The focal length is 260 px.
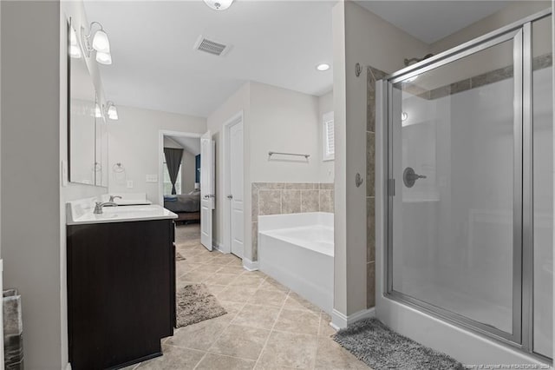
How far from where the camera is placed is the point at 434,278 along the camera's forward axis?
200 centimetres

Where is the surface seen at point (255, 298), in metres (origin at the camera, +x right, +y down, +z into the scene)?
(-0.21, 1.06, 2.47)

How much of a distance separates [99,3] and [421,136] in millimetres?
2623

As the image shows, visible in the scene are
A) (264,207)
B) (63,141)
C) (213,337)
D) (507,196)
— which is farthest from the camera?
(264,207)

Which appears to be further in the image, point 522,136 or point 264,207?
point 264,207

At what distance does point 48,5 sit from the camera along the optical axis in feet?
3.87

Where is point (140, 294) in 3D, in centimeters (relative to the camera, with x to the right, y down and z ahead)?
(-82, 66, 158)

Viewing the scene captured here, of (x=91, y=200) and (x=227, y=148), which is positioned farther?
(x=227, y=148)

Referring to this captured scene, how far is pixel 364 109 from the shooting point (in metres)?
2.04

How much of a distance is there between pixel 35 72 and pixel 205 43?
1607 millimetres

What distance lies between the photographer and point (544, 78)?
139 centimetres

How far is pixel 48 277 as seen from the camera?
119 centimetres

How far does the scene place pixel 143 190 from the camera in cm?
450

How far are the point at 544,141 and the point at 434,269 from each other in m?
1.13

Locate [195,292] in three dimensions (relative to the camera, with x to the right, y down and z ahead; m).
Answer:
(-0.80, 1.05, 2.58)

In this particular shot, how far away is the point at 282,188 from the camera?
354 cm

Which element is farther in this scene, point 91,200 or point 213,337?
point 91,200

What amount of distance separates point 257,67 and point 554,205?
2.85 meters

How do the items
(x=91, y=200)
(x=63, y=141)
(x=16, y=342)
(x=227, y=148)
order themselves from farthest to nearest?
1. (x=227, y=148)
2. (x=91, y=200)
3. (x=63, y=141)
4. (x=16, y=342)

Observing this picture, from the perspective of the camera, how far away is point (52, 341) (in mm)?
1202

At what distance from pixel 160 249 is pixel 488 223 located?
217 centimetres

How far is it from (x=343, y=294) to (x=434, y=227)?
91 cm

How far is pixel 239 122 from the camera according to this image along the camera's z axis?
3.80 m
